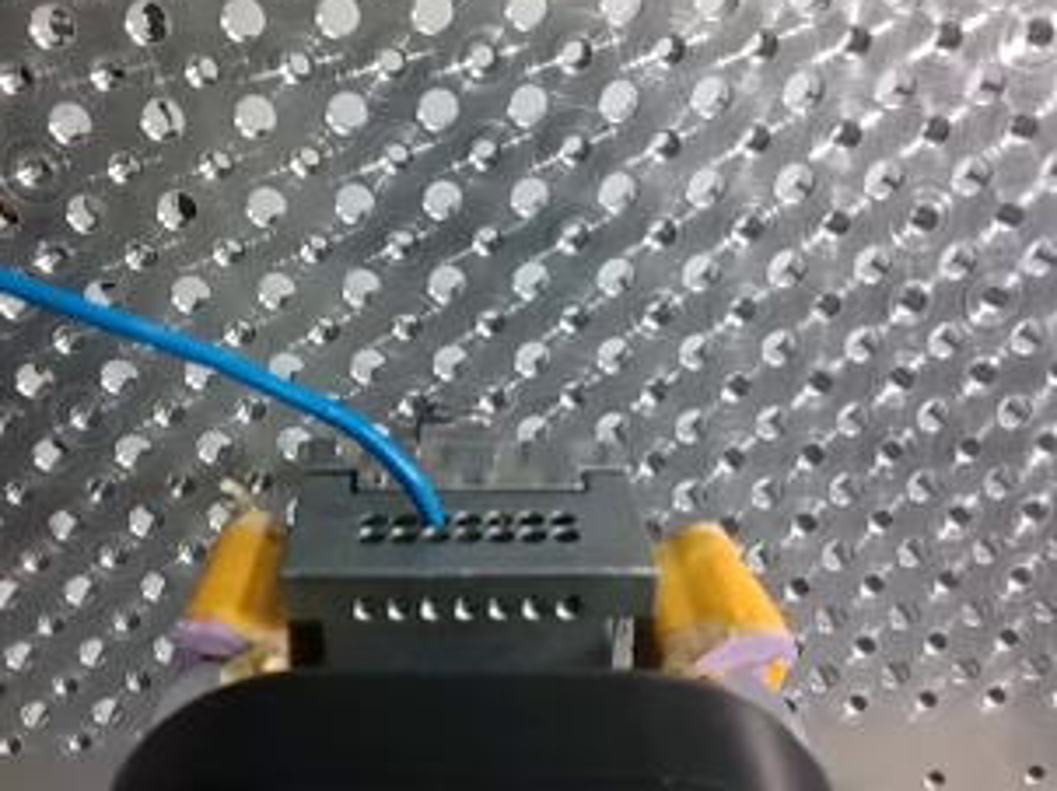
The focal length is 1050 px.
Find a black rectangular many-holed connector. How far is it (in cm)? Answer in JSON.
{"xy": [502, 589], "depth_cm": 11.1}
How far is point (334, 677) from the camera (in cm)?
8.7
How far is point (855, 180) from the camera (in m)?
0.24
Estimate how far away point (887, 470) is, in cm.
27.1
